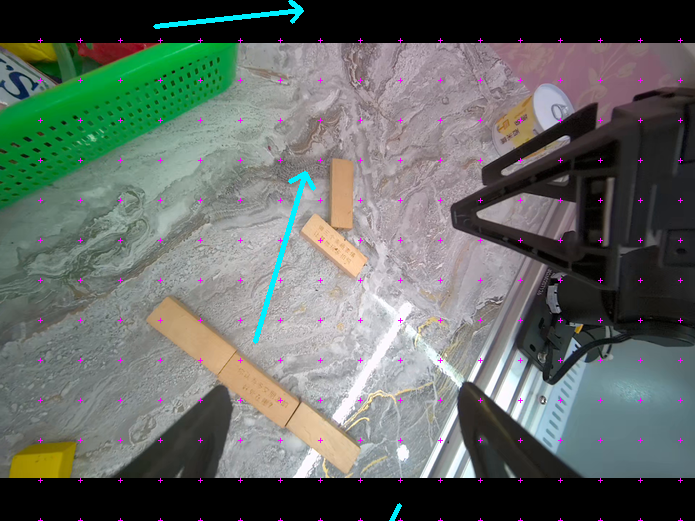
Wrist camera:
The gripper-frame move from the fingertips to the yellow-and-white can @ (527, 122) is 238mm right, 92mm up and 294mm forward.
